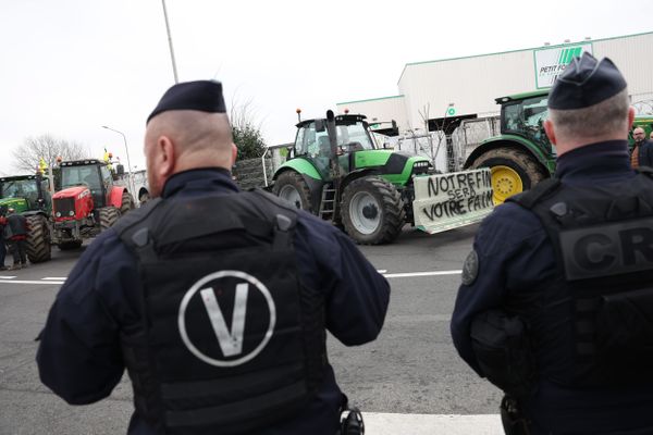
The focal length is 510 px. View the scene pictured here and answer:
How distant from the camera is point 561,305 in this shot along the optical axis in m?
1.58

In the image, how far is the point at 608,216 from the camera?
5.13 ft

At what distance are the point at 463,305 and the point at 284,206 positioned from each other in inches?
27.8

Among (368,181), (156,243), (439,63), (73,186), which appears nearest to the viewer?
(156,243)

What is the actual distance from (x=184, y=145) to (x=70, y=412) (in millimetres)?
2982

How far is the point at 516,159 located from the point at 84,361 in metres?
9.82

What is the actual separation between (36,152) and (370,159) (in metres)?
59.5

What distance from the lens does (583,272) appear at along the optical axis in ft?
5.04

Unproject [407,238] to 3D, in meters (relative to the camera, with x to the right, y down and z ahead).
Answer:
(1.59, 0.42, 10.08)

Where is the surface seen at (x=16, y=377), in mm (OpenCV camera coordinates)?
(-2717, 1409, 4508)

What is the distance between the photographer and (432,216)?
29.1ft

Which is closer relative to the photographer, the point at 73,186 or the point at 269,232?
the point at 269,232

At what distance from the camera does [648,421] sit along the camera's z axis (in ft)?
5.10

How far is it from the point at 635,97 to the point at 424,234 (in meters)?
26.8

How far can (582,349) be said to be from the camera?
1.55 metres

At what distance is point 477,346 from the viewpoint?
1.70 m

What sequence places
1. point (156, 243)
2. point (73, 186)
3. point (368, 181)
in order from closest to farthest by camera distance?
1. point (156, 243)
2. point (368, 181)
3. point (73, 186)

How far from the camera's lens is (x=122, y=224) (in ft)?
5.00

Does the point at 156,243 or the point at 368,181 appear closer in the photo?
the point at 156,243

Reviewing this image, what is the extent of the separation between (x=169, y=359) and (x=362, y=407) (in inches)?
85.7

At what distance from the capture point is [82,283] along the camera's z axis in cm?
148

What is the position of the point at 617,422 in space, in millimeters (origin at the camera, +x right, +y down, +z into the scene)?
(877, 618, 1547)

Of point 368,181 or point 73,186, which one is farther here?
point 73,186
